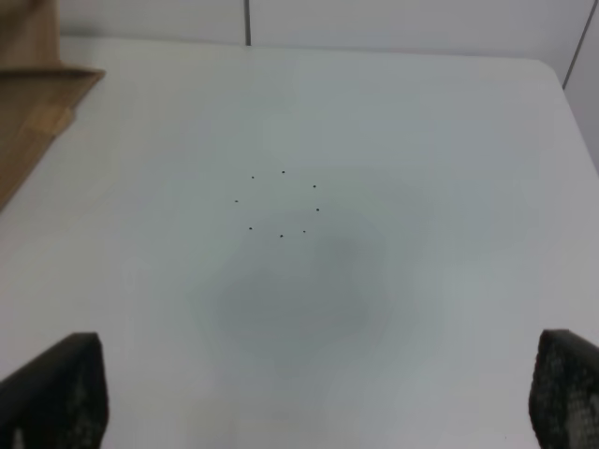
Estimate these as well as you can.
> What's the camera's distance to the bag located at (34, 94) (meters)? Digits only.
0.616
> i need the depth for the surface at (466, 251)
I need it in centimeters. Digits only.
49.3
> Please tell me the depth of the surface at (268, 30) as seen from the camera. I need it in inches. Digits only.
28.2
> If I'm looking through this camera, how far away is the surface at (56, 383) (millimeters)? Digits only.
95
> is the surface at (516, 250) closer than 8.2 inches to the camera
No
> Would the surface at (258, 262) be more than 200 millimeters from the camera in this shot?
Yes
